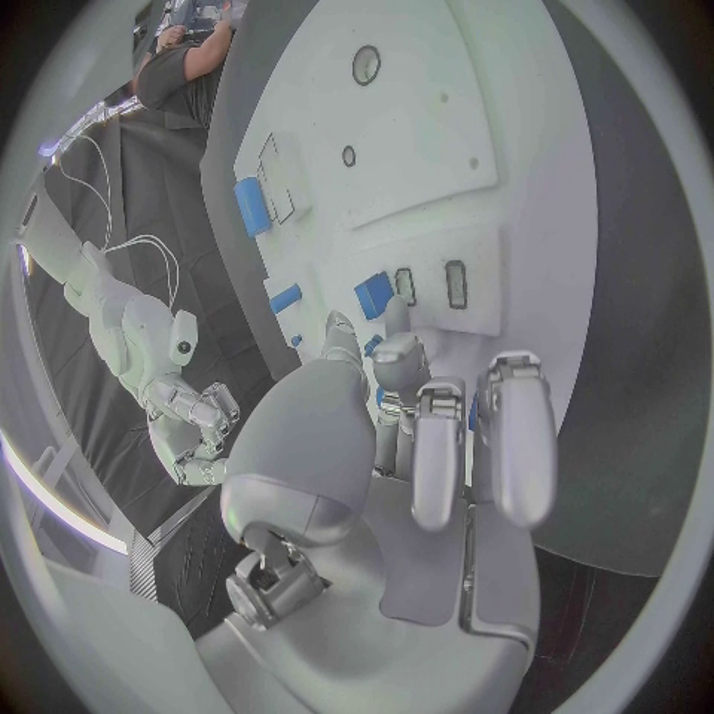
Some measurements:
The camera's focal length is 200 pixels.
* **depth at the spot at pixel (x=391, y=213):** 11 centimetres
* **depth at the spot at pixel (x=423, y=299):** 13 centimetres
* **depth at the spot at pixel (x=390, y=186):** 10 centimetres
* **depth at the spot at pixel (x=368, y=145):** 10 centimetres
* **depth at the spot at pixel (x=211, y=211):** 42 centimetres
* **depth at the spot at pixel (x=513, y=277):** 8 centimetres
